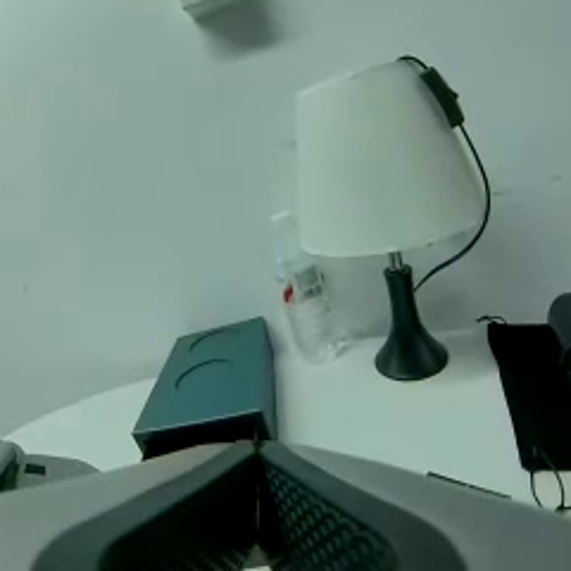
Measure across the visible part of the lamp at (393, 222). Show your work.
Real size ≈ 18.9 cm
Edges: (306, 249), (486, 195)
Apparent size = √((486 − 306)² + (249 − 195)²) = 188 px
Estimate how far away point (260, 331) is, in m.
0.530
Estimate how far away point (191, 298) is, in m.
0.586
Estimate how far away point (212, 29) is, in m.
0.464
